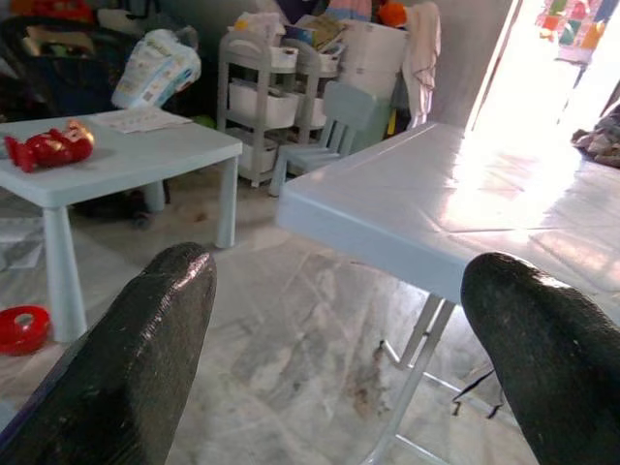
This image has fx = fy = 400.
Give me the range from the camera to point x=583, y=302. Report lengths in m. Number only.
0.071
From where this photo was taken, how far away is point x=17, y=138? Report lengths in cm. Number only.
111.2
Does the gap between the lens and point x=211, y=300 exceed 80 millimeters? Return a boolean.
True
